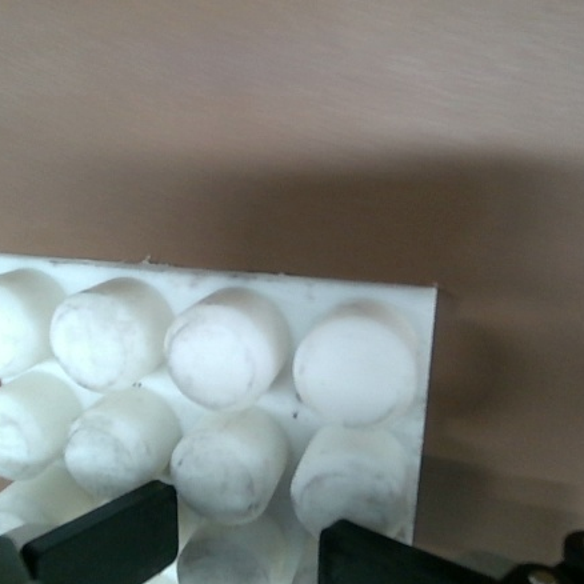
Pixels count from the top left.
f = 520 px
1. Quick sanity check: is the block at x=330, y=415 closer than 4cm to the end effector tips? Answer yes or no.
No
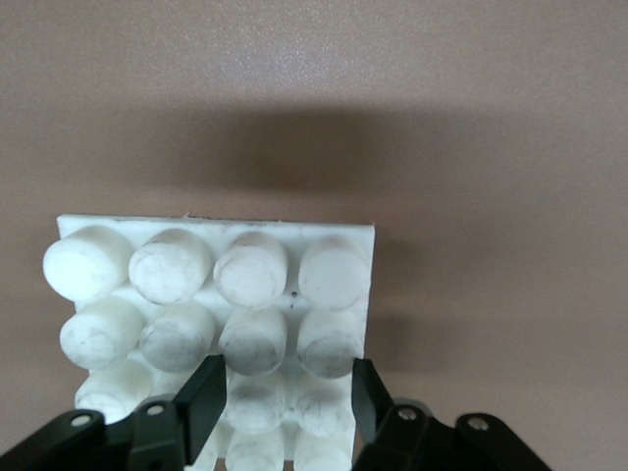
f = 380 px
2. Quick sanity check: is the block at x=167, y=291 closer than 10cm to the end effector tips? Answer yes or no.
Yes
